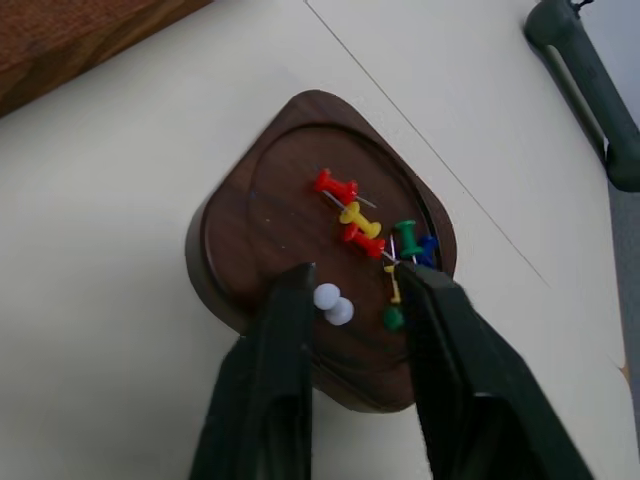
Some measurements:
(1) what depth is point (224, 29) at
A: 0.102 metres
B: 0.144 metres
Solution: B: 0.144 metres
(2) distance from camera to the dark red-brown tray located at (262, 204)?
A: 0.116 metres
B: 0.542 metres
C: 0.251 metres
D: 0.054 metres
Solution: A: 0.116 metres
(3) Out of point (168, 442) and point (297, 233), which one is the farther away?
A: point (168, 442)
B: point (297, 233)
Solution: B: point (297, 233)
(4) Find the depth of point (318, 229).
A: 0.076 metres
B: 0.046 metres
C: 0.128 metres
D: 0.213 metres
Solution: C: 0.128 metres
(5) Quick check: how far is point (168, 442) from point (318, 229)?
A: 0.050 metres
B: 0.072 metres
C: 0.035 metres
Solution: B: 0.072 metres
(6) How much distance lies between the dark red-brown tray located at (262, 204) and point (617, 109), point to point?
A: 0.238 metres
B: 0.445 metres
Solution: B: 0.445 metres
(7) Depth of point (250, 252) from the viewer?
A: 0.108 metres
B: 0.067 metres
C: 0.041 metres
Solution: A: 0.108 metres
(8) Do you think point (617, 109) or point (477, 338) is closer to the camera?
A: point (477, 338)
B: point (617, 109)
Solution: A: point (477, 338)
